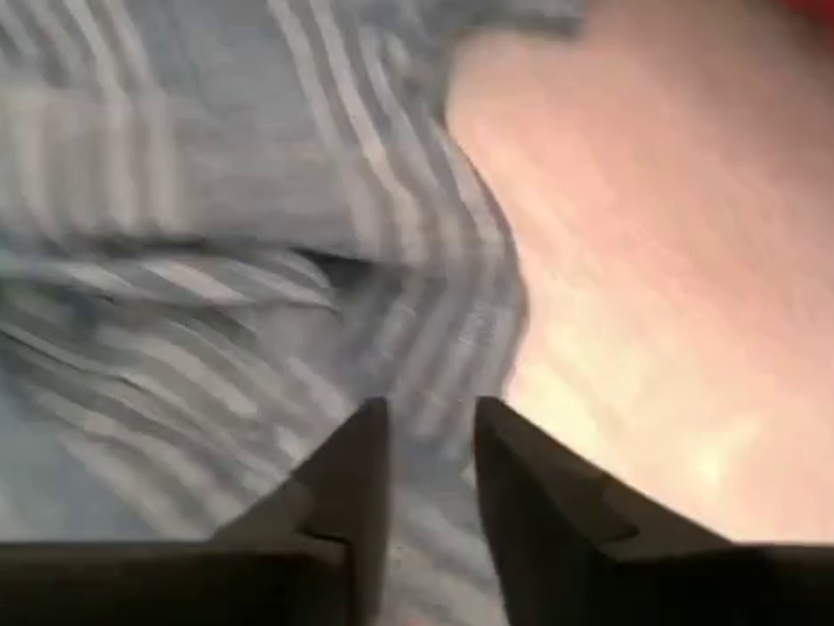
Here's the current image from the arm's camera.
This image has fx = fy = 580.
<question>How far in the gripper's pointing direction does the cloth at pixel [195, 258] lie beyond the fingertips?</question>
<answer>~152 millimeters</answer>
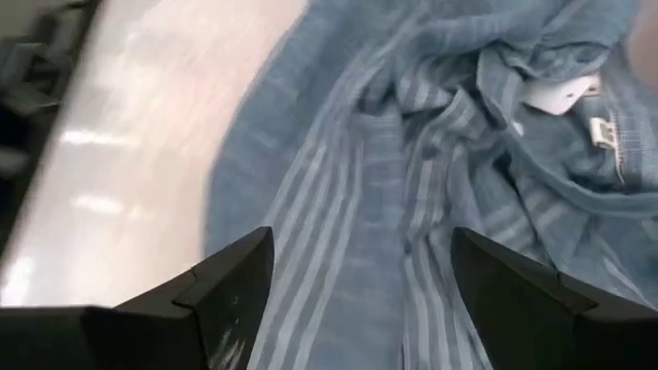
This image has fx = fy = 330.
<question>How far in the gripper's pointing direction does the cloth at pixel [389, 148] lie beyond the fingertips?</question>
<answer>~180 millimeters</answer>
